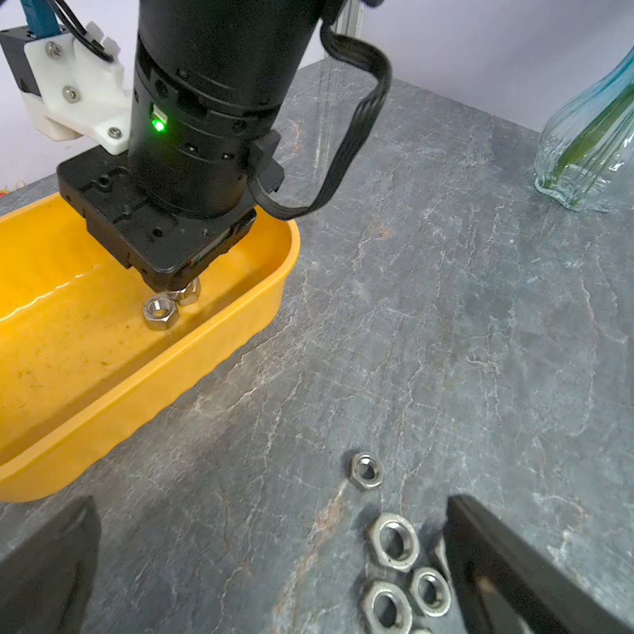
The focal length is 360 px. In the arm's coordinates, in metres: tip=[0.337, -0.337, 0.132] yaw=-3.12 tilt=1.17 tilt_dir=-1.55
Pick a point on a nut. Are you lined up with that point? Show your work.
Nut: at (394, 527)
Where the gripper would land, going straight down: (264, 571)
Error right in the picture ≈ 0.070 m
Error up in the picture ≈ 0.018 m
Picture right, in the arm's axes = (cos(yaw), sin(yaw)) = (cos(-3.12), sin(-3.12)) = (-1.000, -0.022)
Picture up, in the arm's axes = (-sin(yaw), cos(yaw)) = (0.022, -1.000)
Move = error right × picture right + error up × picture up = 0.070 × (-1.000, -0.022) + 0.018 × (0.022, -1.000) = (-0.070, -0.020) m
New position = tip + move = (0.337, -0.337) + (-0.070, -0.020) = (0.267, -0.357) m
Length of the move = √((-0.070)² + (-0.020)²) = 0.073 m
Lined up (within 0.02 m)? 0.073 ≥ 0.02, so no
